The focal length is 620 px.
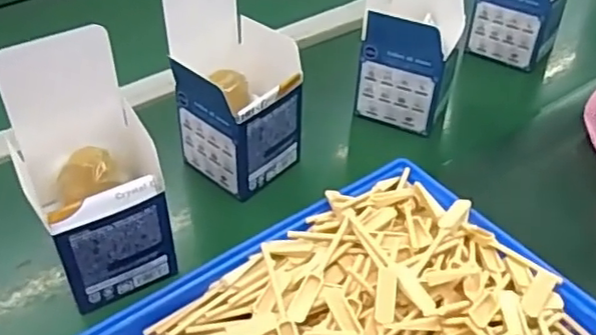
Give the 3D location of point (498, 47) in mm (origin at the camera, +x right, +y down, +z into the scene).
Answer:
(232, -141, 726)

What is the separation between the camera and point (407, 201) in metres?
0.50

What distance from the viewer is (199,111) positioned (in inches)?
20.41

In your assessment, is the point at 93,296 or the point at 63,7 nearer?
the point at 93,296

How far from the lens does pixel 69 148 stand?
462 mm

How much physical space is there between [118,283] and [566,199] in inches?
15.48

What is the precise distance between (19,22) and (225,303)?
0.64 m

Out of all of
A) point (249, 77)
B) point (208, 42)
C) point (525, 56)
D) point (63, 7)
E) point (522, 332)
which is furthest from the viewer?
point (63, 7)

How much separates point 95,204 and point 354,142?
0.31 metres

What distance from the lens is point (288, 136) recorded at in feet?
1.82

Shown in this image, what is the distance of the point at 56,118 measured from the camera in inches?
17.49

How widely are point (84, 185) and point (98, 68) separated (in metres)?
0.09

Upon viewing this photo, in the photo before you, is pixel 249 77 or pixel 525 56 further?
pixel 525 56

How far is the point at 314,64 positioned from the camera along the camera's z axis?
88.8 cm

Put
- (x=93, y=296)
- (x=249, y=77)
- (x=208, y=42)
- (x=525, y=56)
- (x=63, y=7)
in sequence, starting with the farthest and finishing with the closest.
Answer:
(x=63, y=7) → (x=525, y=56) → (x=249, y=77) → (x=208, y=42) → (x=93, y=296)

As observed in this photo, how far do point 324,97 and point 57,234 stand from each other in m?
0.56

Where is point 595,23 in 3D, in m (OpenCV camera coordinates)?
(0.457, -0.225, 0.969)

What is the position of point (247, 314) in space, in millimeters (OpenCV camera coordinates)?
(-35, 101, 430)

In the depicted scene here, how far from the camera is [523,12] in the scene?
684mm

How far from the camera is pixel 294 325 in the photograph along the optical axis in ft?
1.34

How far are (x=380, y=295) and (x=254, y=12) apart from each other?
2.965 feet

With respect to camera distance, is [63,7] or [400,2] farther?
[63,7]

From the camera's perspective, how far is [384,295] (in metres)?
0.41
